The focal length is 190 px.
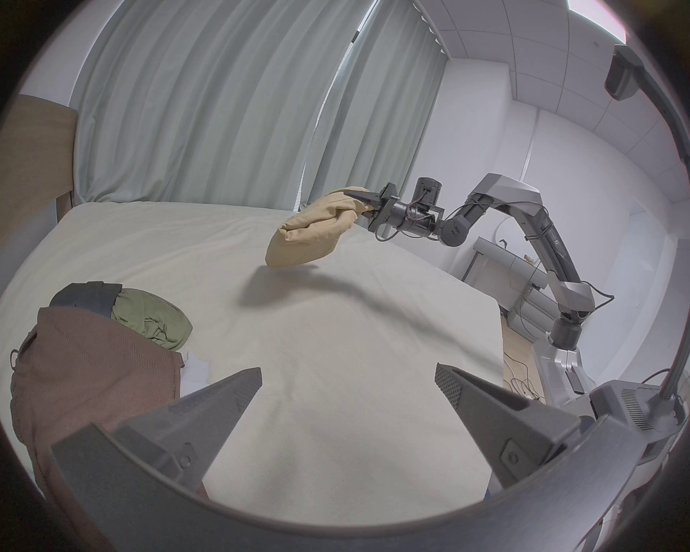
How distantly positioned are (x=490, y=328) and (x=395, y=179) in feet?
5.941

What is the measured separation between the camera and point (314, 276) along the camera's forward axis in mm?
527

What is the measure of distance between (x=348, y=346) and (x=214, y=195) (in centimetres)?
115.2

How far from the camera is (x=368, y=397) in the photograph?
0.251 m

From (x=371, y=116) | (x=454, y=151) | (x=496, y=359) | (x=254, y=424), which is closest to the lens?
(x=254, y=424)

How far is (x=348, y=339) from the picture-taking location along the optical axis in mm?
350

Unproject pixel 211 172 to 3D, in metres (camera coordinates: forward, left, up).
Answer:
(0.836, 0.759, 0.595)

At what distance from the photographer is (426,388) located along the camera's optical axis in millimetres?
290

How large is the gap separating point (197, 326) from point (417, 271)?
2.944ft

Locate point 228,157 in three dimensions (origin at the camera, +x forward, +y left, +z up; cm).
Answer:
(84.7, 66.8, 68.2)

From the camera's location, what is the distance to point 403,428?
0.214 m

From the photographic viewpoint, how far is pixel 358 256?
0.812 meters

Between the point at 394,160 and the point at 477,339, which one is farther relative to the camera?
the point at 394,160

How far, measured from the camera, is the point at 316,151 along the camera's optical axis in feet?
3.903

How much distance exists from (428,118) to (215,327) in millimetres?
2696

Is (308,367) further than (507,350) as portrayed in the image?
No

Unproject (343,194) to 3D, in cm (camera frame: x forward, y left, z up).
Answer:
(34.4, 0.4, 15.8)

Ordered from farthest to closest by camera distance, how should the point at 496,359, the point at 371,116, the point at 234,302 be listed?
the point at 371,116, the point at 496,359, the point at 234,302

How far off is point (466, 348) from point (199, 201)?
4.616 feet

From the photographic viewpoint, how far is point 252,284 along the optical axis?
398mm

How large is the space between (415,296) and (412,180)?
192.1cm

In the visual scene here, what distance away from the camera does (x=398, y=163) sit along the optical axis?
5.909 feet

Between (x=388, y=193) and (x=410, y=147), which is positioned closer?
(x=388, y=193)
